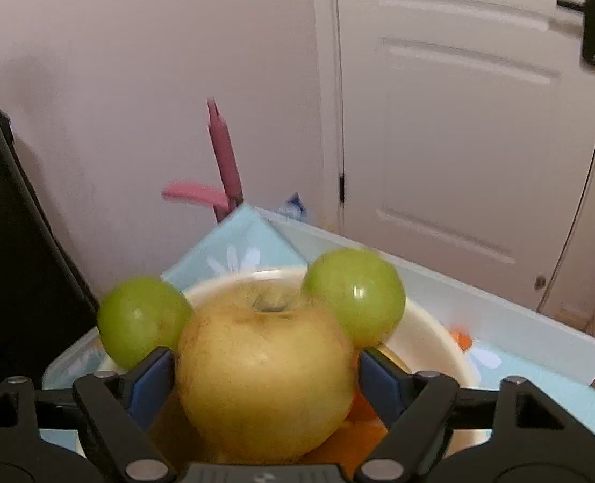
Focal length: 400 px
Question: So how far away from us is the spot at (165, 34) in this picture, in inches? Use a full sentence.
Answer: In this image, the depth of the spot at (165, 34) is roughly 26.7 in.

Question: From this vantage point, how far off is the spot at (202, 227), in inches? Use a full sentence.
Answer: From the lens, the spot at (202, 227) is about 37.5 in away.

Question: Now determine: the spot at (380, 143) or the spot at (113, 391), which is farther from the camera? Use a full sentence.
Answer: Of the spot at (380, 143) and the spot at (113, 391), the one sitting further away is the spot at (380, 143).

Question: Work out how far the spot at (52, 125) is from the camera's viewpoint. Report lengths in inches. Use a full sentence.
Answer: The spot at (52, 125) has a depth from the camera of 21.7 in.

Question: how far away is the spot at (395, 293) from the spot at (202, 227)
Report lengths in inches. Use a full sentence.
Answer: A straight line from the spot at (202, 227) to the spot at (395, 293) would be 31.7 in long.

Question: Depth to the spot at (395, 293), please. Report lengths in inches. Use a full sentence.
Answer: The spot at (395, 293) sits 7.9 in from the camera.

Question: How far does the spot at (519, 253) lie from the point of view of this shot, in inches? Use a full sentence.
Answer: Looking through the camera, the spot at (519, 253) is about 43.2 in away.

